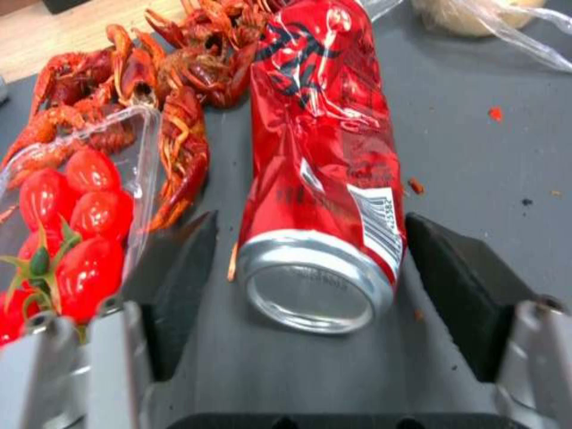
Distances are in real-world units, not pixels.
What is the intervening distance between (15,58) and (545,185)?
513 mm

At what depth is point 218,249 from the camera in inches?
6.10

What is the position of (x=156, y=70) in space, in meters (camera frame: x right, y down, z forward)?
(-0.095, -0.079, 0.209)

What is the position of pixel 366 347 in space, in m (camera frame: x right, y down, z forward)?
(0.033, 0.040, 0.118)

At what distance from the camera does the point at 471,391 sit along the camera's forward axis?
4.09 inches

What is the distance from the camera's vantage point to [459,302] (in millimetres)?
95

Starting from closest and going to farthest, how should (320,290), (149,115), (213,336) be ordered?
(320,290)
(213,336)
(149,115)

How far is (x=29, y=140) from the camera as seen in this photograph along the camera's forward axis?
208mm

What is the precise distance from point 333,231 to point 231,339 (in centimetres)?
6.7

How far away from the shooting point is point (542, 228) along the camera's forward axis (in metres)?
0.12

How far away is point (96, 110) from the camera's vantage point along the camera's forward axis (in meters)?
0.20

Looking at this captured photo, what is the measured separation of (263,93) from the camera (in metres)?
0.14

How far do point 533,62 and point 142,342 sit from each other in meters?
0.23

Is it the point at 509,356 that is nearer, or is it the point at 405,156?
the point at 509,356

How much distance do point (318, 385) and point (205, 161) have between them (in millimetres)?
109

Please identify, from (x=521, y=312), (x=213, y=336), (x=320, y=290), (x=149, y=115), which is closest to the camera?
(x=521, y=312)

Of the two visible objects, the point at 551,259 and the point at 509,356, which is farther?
the point at 551,259

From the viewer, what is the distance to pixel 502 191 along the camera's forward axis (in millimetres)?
136

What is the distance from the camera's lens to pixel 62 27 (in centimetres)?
36.5

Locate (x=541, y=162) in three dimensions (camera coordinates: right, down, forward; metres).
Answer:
(0.122, -0.019, 0.138)

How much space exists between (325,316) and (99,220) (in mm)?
122

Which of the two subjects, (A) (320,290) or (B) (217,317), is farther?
(B) (217,317)

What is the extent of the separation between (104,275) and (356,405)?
0.12 meters
